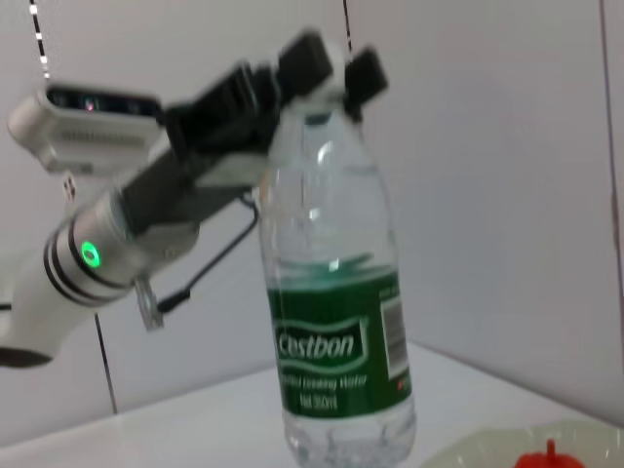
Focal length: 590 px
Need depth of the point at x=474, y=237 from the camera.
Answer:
Maybe 70.7 centimetres.
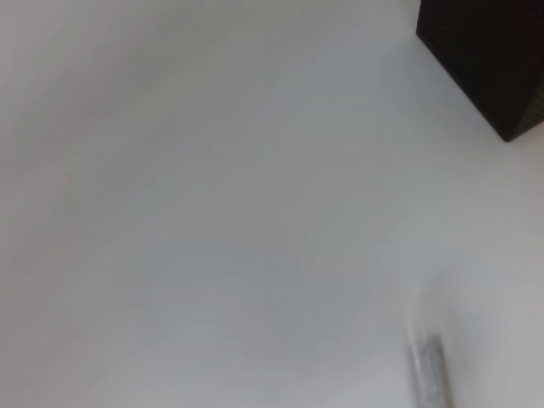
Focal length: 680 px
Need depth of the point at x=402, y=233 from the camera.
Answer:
Maybe 28.7 centimetres.
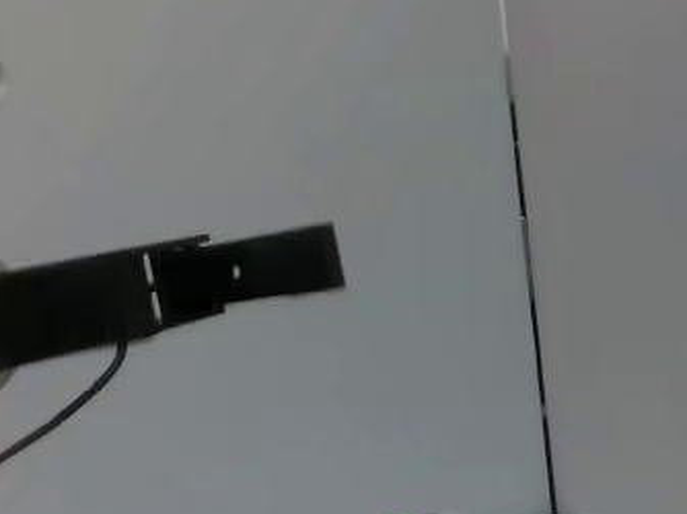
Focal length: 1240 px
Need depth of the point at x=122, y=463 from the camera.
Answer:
Maybe 83.9 centimetres.
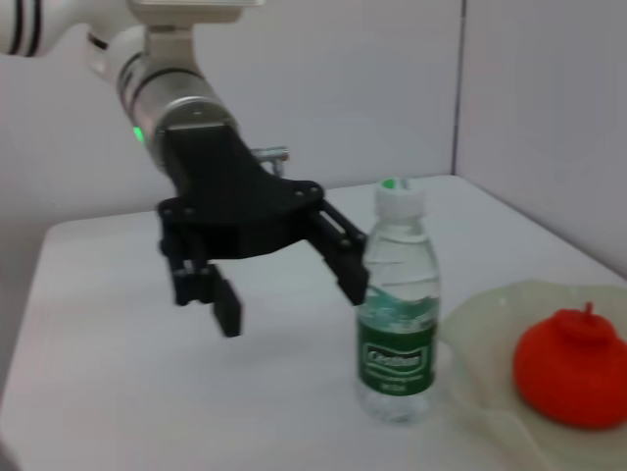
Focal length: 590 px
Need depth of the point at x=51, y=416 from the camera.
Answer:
Maybe 44.7 centimetres.
